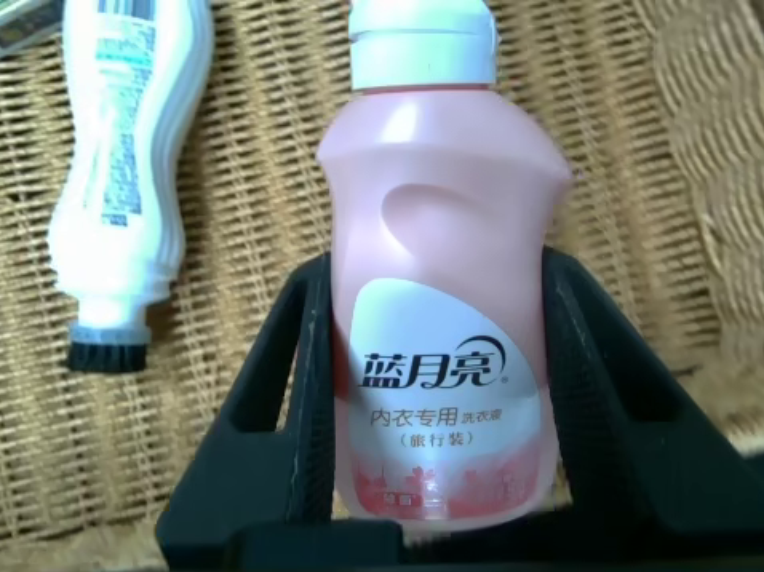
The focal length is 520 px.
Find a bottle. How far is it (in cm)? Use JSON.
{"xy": [448, 170], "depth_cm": 9.1}
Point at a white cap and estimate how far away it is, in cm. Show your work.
Location: (425, 40)
Opposite edges: (352, 44), (496, 44)
Span in pixels = 496 - 352 = 144 px
True span ≈ 2.7 cm
Depth = focal length · true span / span in pixels = 520 · 2.7 / 144 = 9.8 cm
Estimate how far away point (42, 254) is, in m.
0.21
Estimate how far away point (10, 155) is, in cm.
20.9
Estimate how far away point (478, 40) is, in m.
0.10
